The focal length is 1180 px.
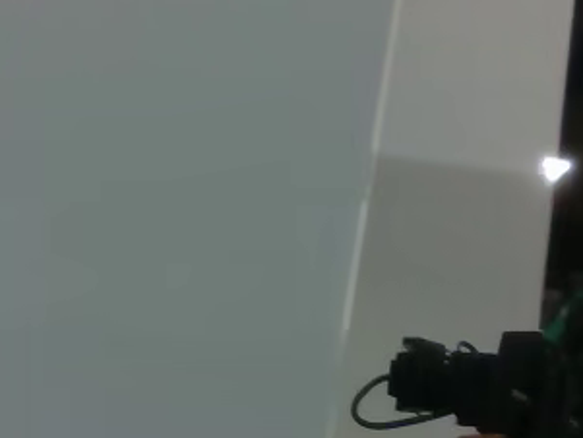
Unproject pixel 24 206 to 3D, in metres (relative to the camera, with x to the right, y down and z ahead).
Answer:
(-0.214, -0.011, 0.935)

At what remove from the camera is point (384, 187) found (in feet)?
6.771

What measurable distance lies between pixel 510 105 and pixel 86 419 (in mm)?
1421

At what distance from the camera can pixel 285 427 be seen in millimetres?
878

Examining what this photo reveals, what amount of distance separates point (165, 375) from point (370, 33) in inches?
13.57

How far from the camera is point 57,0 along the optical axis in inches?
40.00

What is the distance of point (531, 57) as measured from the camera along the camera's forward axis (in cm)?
218.5

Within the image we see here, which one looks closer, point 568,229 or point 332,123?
point 332,123

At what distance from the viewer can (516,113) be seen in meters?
2.135

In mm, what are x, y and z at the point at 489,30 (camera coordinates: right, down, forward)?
(348, -335, 2206)

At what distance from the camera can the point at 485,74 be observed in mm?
2166

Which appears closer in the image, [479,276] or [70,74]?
[70,74]

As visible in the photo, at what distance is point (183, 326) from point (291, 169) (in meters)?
0.160

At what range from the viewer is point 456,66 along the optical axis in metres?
2.170

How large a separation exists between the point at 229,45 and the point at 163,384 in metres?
0.300

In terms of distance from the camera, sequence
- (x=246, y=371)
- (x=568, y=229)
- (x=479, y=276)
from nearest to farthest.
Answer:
(x=246, y=371)
(x=479, y=276)
(x=568, y=229)

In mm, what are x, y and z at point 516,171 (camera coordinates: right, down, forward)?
(379, -78, 2086)

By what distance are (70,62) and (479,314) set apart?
1135 mm

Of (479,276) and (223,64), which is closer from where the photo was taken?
(223,64)

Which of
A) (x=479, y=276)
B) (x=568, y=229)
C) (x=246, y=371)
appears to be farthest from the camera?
(x=568, y=229)

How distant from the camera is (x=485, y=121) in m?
2.125

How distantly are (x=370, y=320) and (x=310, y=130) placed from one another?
101.8 cm

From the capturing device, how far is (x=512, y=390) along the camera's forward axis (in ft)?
3.211
